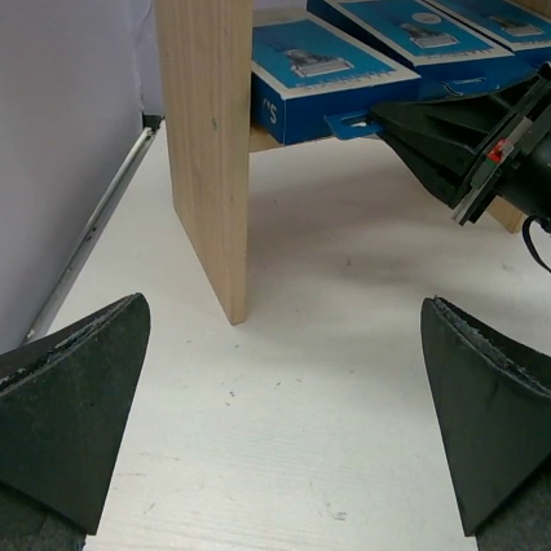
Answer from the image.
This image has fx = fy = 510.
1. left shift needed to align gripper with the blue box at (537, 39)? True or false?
False
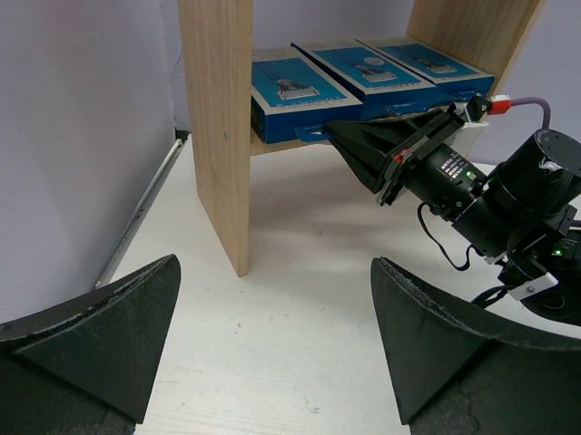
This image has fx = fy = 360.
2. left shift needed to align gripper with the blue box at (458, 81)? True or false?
False
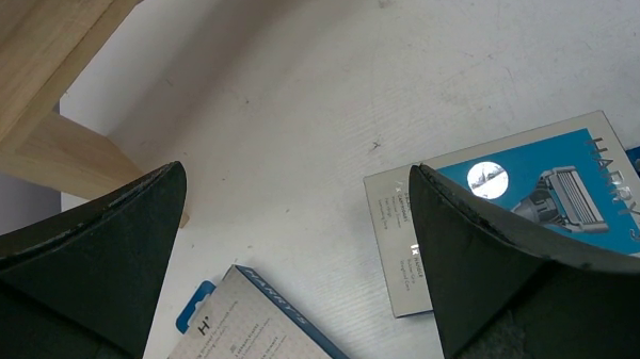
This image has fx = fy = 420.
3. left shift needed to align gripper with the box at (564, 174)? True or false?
False
